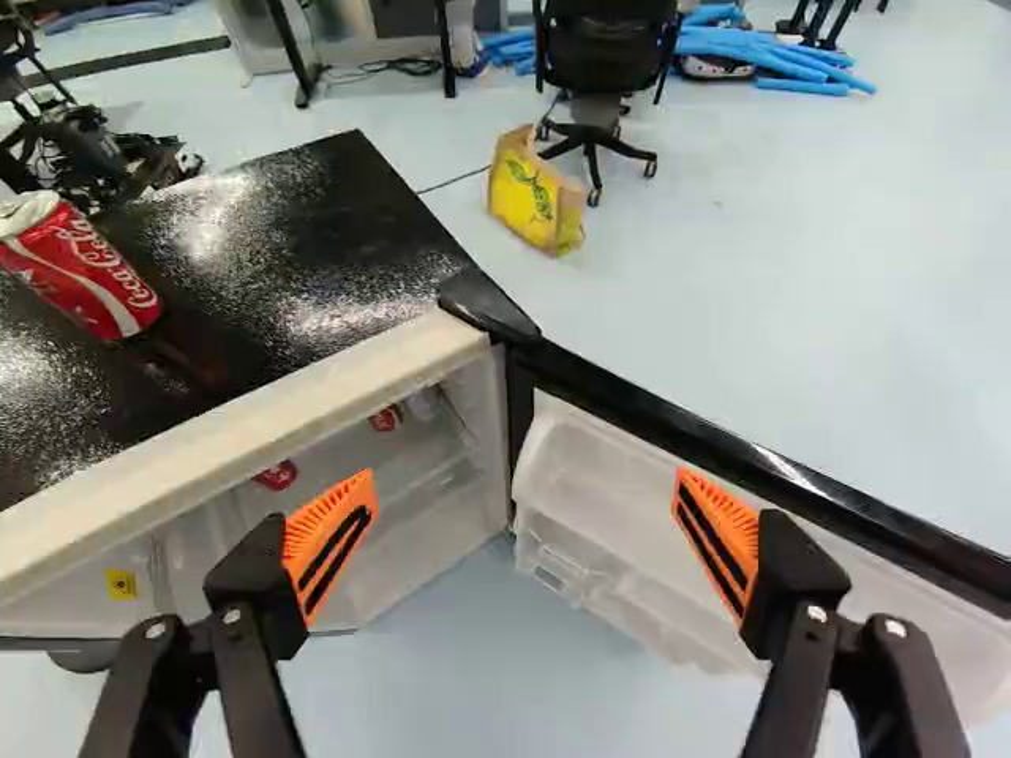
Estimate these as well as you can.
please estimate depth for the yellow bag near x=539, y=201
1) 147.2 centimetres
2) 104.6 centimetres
1)
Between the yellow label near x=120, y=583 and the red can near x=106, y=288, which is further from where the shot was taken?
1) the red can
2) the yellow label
2)
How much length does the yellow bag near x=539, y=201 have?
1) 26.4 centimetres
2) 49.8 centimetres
2)
